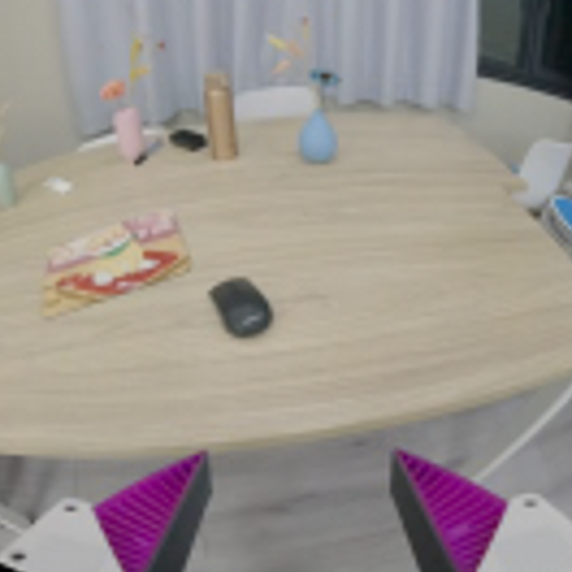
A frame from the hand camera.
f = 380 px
what's the real distance point [383, 422] to the blue vase at pixel [318, 140]
Report lengths in cm. Answer: 61.5
Please compute the straight-line distance between the light wooden oval table at pixel [383, 331] and the black mouse at pixel [240, 305]. Report lengths in cm. Answer: 18.3
Please tell me the depth of the light wooden oval table at pixel [383, 331] as seen from the camera. Report lengths in cm. Answer: 46.9
What distance is point [296, 556] from the camera at? Report lengths in cm. Answer: 88.1
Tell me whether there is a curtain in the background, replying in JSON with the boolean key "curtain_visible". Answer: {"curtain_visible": true}
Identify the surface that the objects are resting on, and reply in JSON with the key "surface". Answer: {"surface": "light wooden table"}
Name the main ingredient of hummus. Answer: Chickpeas
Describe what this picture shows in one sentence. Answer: A robot gripper with magenta-lined fingers faces a light wooden table holding a black computer mouse, a colorful flat item with food pictures, a tan cylindrical object and small vases with flowers.
